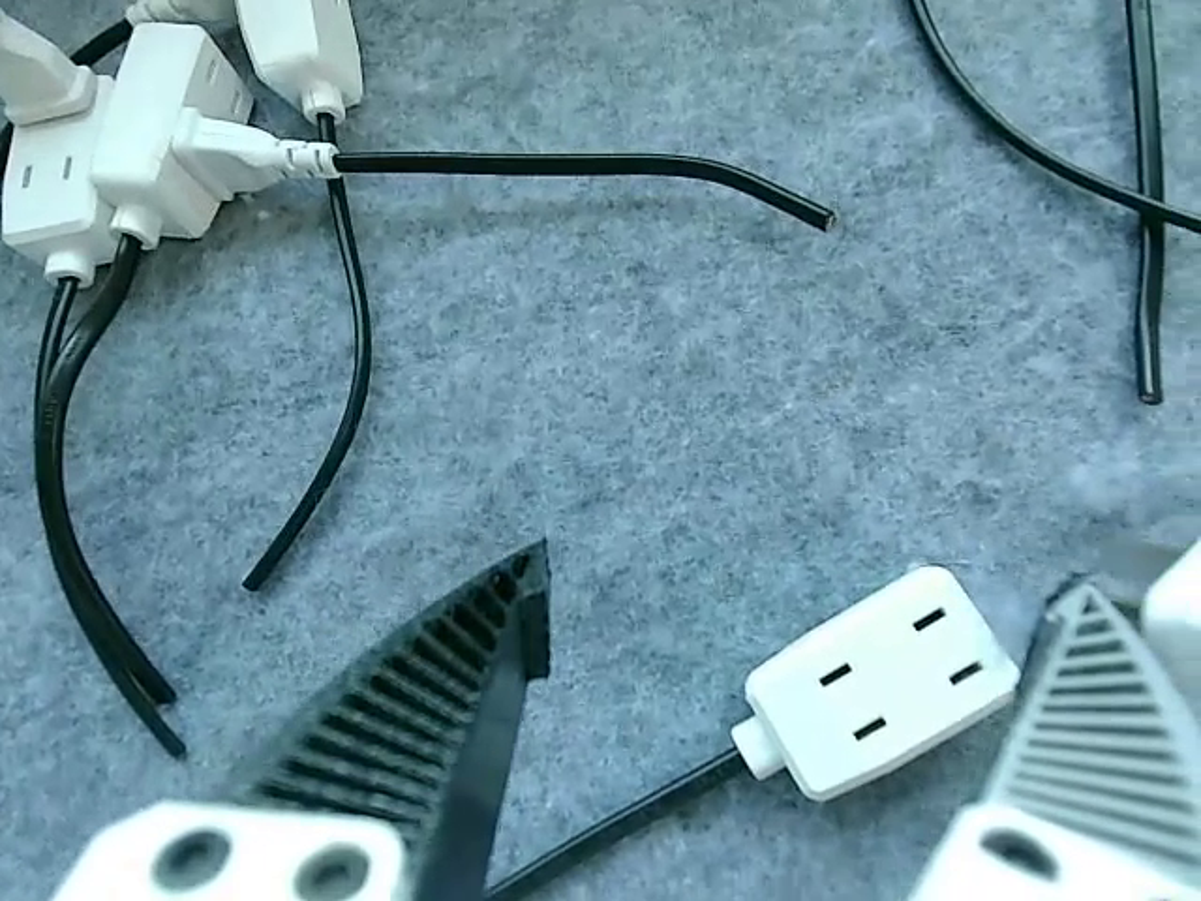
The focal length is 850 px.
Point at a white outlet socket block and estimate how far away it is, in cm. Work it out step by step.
Position in the image: (882, 682)
Edges: (747, 763), (986, 621)
Apparent size = √((986 - 747)² + (763 - 621)²) = 278 px
Actual size ≈ 5.6 cm
Depth = focal length · actual size / apparent size = 850 · 5.6 / 278 = 17.1 cm
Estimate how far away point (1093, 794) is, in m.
0.075
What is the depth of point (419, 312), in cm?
22.1
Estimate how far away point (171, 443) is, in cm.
22.2
